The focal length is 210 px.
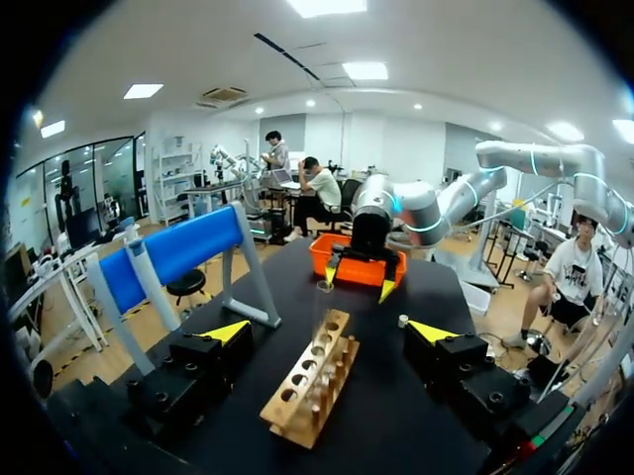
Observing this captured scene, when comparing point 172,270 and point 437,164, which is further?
point 437,164

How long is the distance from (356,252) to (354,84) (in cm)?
387.3

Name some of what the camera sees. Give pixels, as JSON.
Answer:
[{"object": "rack", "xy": [311, 390]}]

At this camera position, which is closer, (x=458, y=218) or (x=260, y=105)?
(x=458, y=218)

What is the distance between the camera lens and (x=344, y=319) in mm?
363

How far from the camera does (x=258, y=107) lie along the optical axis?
13.321 ft

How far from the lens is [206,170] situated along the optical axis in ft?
14.317

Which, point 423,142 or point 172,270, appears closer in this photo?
point 172,270

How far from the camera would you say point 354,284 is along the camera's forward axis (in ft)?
2.039

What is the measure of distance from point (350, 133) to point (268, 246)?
3.761m

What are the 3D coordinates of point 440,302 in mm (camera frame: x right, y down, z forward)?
(332, 160, 541)

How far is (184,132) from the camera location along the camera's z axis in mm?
3399

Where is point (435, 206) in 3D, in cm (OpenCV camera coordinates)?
(26.4, -10.2, 46.0)

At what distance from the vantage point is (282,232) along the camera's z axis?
2.917 metres

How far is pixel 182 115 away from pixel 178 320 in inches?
206.33

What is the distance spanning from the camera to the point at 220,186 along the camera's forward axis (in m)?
2.840

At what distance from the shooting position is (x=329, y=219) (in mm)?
2631

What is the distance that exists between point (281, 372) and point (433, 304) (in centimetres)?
44.1
